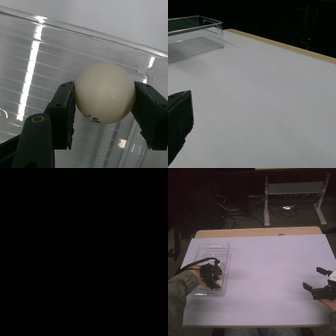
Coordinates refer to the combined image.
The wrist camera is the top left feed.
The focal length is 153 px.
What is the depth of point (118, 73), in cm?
8.5
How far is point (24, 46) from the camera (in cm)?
13.7
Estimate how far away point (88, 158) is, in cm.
15.4
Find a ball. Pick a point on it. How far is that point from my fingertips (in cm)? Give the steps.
Where the fingertips would meet: at (103, 94), depth: about 11.4 cm
Ball: at (105, 92), depth: about 7.5 cm
Ahead = object depth - fingertip depth = 7.5 - 11.4 = -3.9 cm
Right of the fingertips: about -0.3 cm
Down from the fingertips: about -0.3 cm
Straight-line distance = sqrt(ahead^2 + right^2 + down^2) = sqrt((-3.9)^2 + (-0.3)^2 + (-0.3)^2) = 3.9 cm
